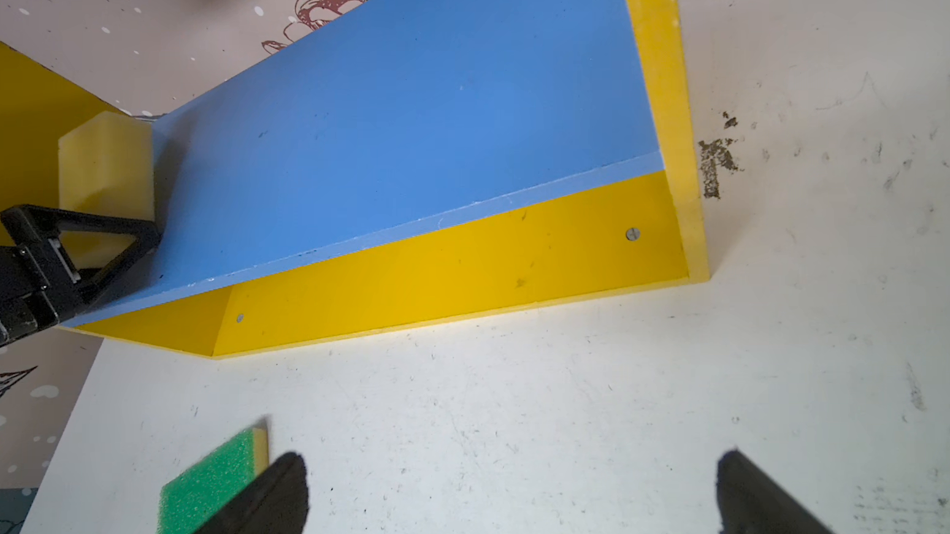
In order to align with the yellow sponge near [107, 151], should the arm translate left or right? left
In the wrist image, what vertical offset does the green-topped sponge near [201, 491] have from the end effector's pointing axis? down 26.4 cm
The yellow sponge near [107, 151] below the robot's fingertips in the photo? no
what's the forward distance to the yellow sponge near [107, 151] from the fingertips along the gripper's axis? roughly 23.6 cm
